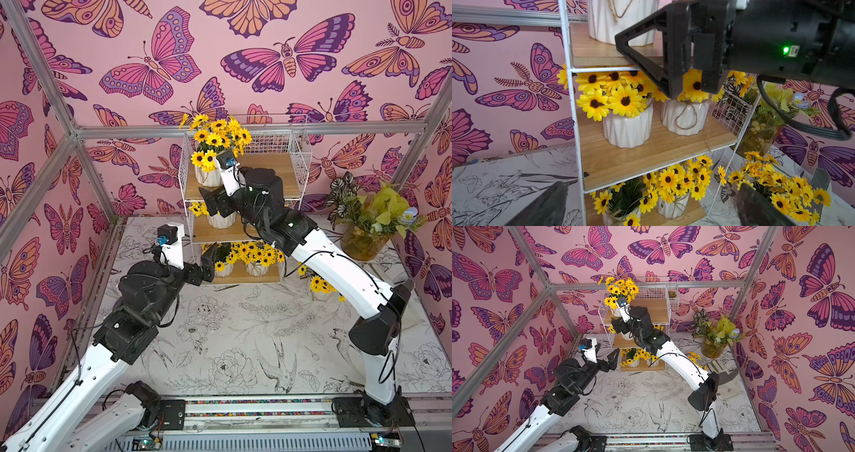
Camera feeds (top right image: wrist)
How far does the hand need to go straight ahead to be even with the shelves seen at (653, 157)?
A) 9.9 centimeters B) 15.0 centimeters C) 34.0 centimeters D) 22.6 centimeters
B)
